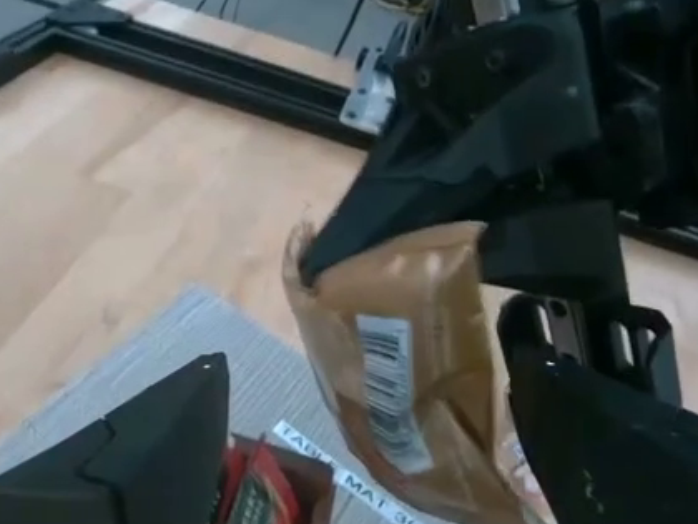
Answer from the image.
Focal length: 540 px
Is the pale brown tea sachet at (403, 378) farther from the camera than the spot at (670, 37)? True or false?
False.
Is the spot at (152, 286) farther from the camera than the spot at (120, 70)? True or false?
False.
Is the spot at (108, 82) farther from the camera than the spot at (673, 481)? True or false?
True.
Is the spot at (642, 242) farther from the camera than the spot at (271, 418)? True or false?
True.
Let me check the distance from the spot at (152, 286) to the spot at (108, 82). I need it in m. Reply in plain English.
The estimated distance from the spot at (108, 82) to the spot at (152, 286) is 0.254 m.
